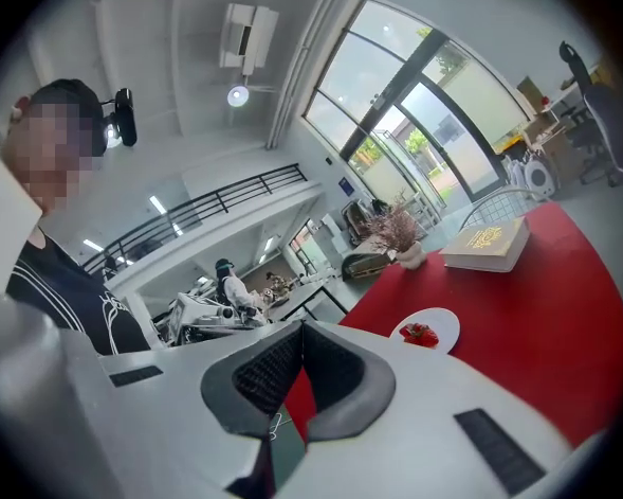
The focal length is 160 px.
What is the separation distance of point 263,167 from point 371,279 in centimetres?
411.5

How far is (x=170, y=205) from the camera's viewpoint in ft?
11.035

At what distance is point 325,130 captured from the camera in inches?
148.91

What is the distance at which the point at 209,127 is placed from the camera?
140.99 inches

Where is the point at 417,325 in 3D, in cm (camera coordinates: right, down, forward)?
(21.6, 15.6, 27.7)

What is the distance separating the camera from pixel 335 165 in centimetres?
379.3

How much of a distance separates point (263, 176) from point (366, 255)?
345.4cm

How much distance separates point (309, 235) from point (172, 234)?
3.934 m

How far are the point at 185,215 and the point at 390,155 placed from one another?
4918 mm

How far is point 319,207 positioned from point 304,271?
7.743 ft

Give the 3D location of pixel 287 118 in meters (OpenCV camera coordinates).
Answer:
(-0.669, -3.771, 3.765)

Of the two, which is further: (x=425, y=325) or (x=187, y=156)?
(x=187, y=156)

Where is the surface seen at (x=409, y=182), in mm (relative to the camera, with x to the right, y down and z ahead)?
(2100, -1400, 2956)

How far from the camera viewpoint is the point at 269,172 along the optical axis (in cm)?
422.7

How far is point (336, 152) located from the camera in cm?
380.7

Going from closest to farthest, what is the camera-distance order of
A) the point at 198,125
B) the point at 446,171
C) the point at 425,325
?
the point at 425,325 < the point at 446,171 < the point at 198,125

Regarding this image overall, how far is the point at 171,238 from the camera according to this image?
119.71 inches

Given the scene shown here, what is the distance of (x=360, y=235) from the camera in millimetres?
3789

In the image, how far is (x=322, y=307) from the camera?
3.334m

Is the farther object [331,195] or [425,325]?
[331,195]

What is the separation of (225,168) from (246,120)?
78.15 inches

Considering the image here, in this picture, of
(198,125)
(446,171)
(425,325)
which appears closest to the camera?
(425,325)

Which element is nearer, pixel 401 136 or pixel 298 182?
pixel 401 136
